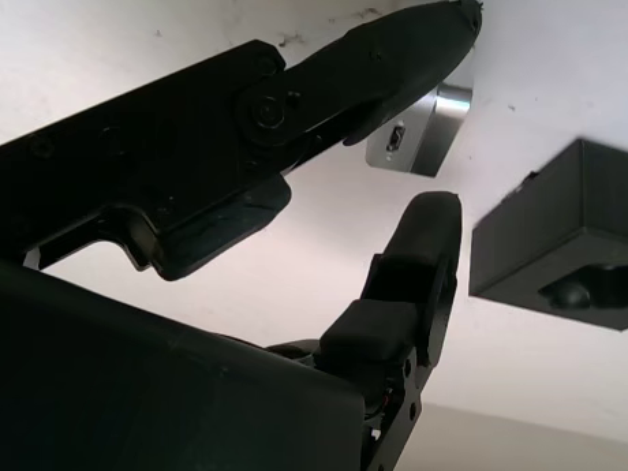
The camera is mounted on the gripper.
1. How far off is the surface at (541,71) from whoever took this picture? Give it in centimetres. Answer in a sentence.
Seen from the camera, the surface at (541,71) lies at a depth of 17.4 cm.
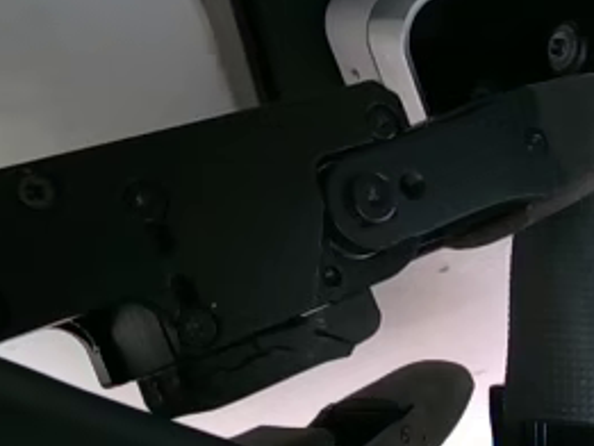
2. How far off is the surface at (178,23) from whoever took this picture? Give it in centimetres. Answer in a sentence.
Seen from the camera, the surface at (178,23) lies at a depth of 18.2 cm.
